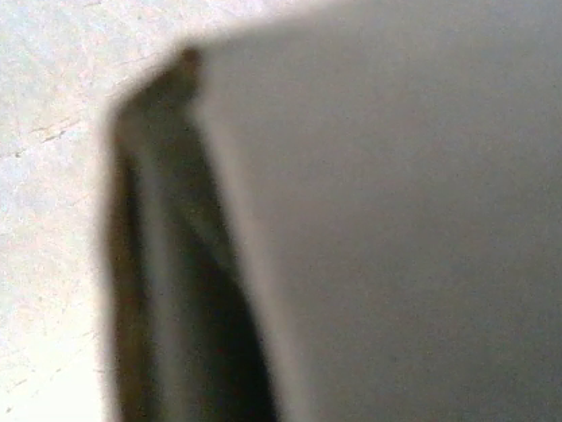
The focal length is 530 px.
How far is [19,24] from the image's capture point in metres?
0.207

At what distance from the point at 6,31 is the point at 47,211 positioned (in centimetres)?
6.8

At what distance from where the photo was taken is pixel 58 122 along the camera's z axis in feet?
0.719

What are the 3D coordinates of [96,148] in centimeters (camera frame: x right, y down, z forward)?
(-7.7, -2.6, 23.0)

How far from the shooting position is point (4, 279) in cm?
21.0

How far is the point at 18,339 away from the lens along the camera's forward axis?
0.215 m

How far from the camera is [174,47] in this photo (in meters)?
0.251

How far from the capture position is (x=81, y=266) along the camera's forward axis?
0.754ft

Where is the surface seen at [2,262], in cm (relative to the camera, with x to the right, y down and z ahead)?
(-10.6, 2.0, 20.9)

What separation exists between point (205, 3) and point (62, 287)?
146 millimetres

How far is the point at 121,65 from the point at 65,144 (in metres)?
0.042

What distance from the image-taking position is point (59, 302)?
0.738ft

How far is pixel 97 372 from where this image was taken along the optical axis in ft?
0.783

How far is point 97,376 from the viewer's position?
0.783 ft

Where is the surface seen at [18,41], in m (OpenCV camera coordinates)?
(-0.097, -0.063, 0.207)
